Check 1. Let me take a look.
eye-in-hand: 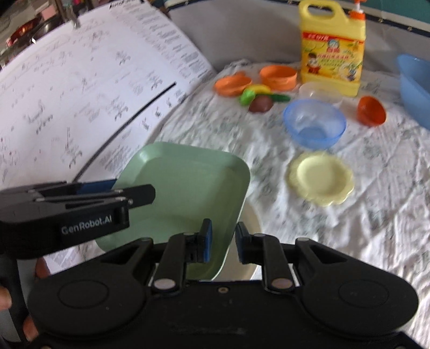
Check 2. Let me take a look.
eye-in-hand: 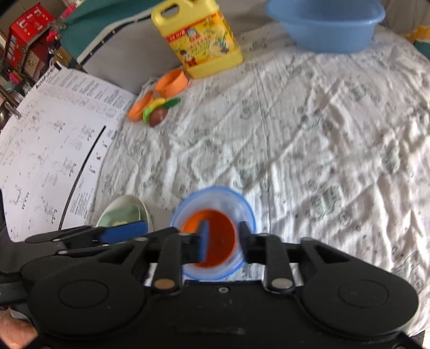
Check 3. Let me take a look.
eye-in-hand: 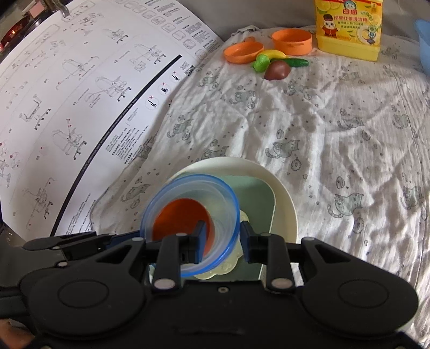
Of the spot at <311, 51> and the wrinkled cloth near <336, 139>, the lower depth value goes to the wrinkled cloth near <336, 139>.
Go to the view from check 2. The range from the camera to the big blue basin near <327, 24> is 22.6 cm.
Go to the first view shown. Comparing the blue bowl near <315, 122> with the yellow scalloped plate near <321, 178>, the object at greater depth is the blue bowl.
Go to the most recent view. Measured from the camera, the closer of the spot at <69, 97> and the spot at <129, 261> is the spot at <129, 261>.
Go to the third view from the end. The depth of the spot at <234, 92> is 43.8 cm.
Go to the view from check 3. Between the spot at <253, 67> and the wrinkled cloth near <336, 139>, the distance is 23.9 cm.
